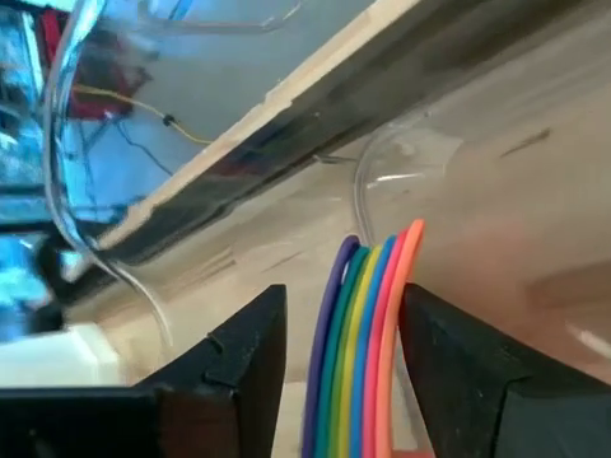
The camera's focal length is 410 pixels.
Which is at a greater distance from the camera, point (200, 163) or point (449, 183)?
Answer: point (200, 163)
How far back from the lens is point (363, 430)?
Answer: 9.7 cm
how far away is point (379, 365) from the camera in this shot
Answer: 10.2 cm
